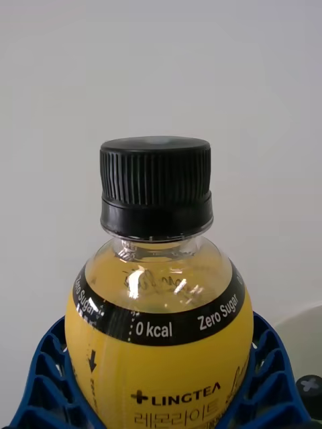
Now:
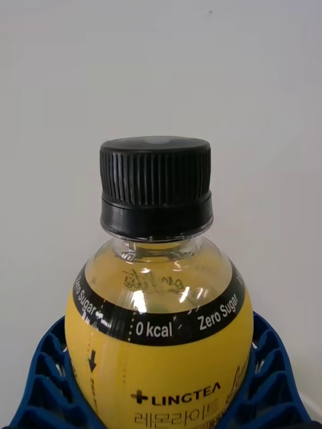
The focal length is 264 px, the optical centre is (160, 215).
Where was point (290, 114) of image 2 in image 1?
out of view
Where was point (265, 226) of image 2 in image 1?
out of view
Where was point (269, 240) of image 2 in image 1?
out of view
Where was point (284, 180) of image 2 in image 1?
out of view
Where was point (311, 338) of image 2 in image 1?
out of view
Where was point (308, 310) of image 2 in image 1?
out of view
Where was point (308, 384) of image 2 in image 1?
out of view
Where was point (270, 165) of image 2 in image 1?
out of view
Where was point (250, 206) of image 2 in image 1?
out of view
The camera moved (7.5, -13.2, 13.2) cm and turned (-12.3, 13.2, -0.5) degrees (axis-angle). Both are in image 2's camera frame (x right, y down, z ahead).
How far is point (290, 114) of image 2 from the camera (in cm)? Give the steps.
In image 1: out of view, so can't triangulate
Depth by eye ≈ 22.7 cm
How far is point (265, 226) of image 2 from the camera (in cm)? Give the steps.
In image 1: out of view, so can't triangulate
Depth by eye ≈ 24.2 cm
